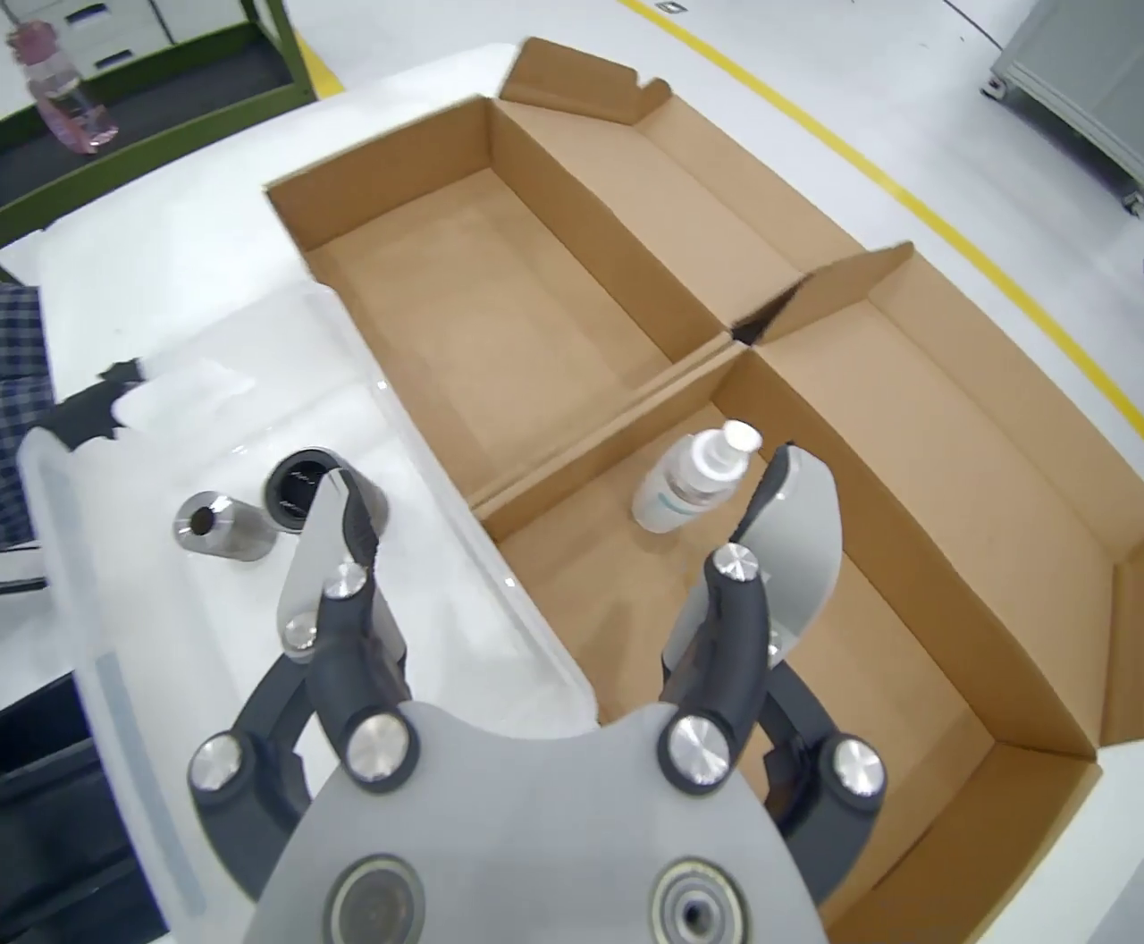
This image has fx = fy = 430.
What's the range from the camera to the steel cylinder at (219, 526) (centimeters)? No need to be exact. 25
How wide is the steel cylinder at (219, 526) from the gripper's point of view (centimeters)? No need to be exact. 4
